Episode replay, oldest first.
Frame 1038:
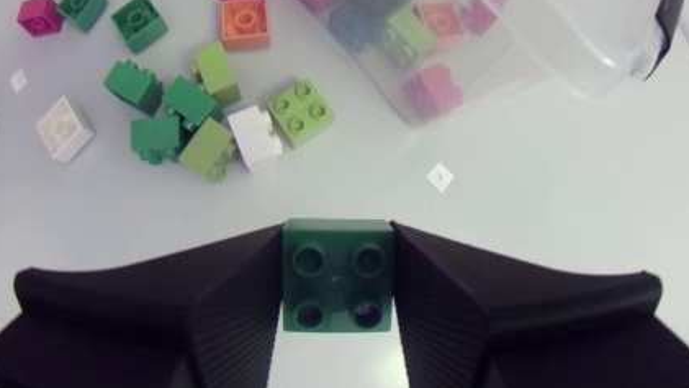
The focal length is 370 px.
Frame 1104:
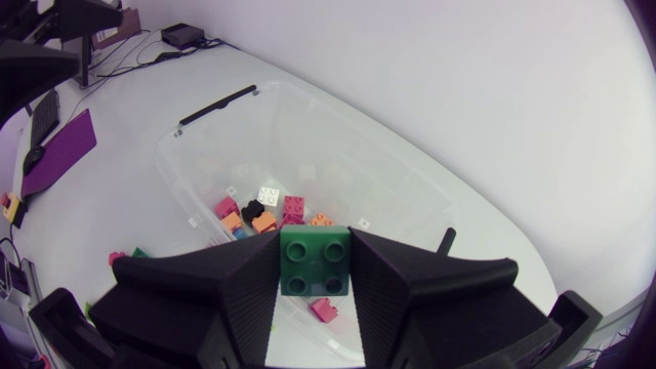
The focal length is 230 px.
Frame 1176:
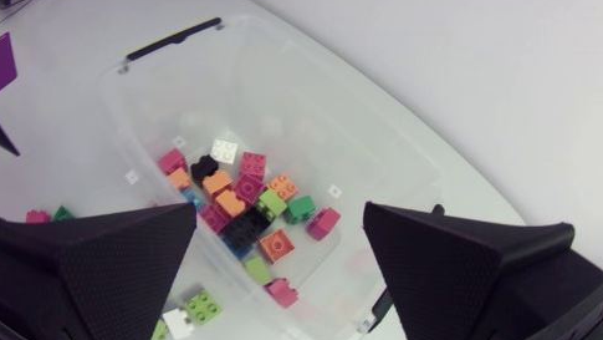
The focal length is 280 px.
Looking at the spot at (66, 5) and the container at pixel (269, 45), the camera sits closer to the container at pixel (269, 45).
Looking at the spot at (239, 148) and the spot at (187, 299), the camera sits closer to the spot at (187, 299).
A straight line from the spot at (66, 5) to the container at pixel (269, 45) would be sixty-six centimetres long.
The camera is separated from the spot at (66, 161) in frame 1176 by thirty centimetres.
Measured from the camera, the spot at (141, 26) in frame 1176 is forty-seven centimetres away.
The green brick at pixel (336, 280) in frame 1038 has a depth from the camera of nine centimetres.
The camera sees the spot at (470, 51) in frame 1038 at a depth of thirteen centimetres.
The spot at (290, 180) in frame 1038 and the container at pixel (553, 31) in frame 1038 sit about nineteen centimetres from each other.
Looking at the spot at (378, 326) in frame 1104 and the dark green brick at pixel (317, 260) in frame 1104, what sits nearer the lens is the spot at (378, 326) in frame 1104.
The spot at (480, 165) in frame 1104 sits forty-six centimetres from the camera.
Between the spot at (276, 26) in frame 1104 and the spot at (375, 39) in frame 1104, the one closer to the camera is the spot at (375, 39) in frame 1104.
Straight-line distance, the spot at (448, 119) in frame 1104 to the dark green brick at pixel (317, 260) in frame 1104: forty-nine centimetres.
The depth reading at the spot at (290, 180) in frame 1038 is twenty-four centimetres.
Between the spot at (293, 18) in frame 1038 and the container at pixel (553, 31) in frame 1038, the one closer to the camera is the container at pixel (553, 31) in frame 1038.
